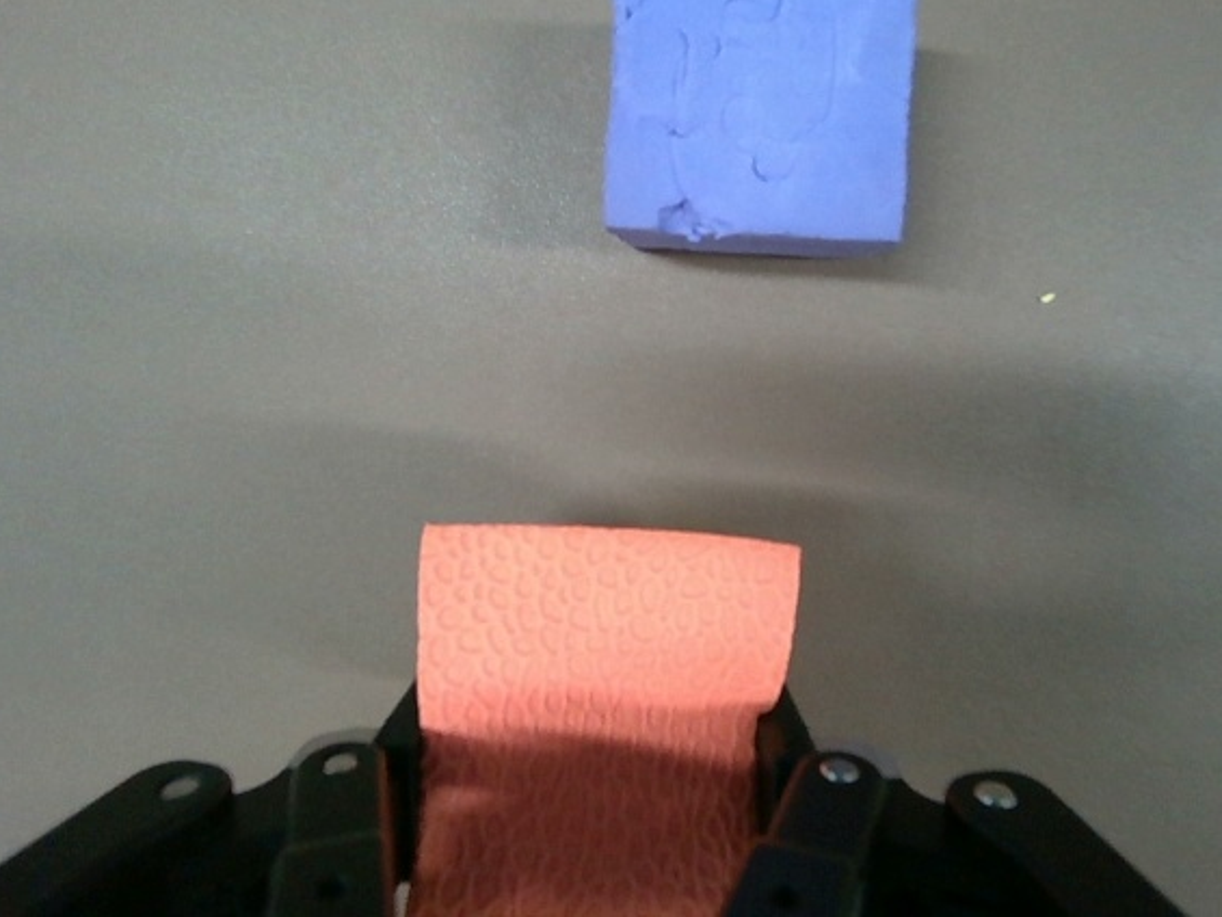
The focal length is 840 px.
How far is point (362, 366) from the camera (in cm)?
24.2
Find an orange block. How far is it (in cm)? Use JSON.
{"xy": [604, 682], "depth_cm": 12.9}
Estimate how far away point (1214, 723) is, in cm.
23.4
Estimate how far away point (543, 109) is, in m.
0.229
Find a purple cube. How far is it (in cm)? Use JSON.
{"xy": [760, 91], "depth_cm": 16.7}
